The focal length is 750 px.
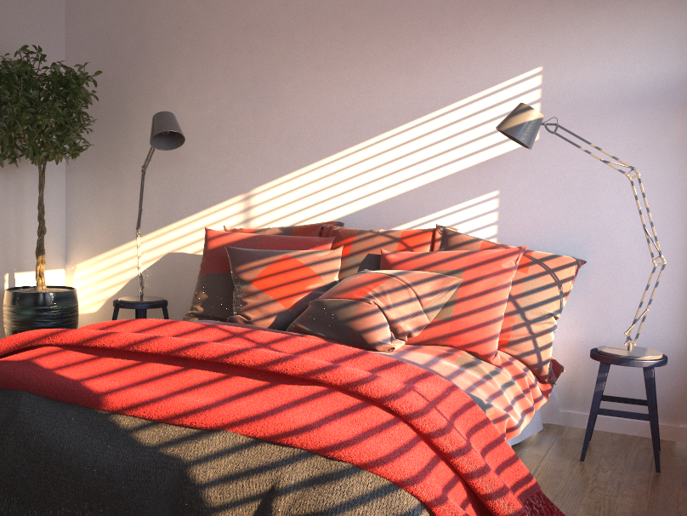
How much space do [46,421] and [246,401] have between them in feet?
2.17

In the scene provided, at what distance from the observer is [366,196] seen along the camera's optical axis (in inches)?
172

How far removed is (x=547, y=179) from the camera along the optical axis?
3.93 metres

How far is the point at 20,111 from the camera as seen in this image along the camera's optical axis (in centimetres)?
428

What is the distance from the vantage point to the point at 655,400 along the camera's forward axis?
3.51 metres

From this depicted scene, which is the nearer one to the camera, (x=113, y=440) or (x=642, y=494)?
(x=113, y=440)

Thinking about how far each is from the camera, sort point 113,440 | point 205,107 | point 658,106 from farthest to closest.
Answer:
point 205,107 > point 658,106 > point 113,440

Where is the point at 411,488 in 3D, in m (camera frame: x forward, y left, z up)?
(1.94, -0.18, -0.60)

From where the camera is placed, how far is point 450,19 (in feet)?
13.5

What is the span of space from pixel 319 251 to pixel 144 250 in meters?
1.65

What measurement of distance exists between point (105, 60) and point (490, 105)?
268 centimetres

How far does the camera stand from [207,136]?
15.8 feet

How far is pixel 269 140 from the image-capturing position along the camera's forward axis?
15.2 feet

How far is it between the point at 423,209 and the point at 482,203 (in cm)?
34

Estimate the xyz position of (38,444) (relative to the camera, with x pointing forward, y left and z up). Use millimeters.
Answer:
(2327, 943, -575)

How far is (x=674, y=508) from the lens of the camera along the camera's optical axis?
2845 millimetres

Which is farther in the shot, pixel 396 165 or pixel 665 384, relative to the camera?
pixel 396 165

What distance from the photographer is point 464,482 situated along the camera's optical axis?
2126 millimetres

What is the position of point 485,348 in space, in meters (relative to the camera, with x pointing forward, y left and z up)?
(3.26, -0.62, -0.39)

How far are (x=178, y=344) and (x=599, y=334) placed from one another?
7.56 feet

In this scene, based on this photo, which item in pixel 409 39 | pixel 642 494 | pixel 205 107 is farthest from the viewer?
pixel 205 107

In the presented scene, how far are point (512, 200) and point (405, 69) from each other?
3.13 feet
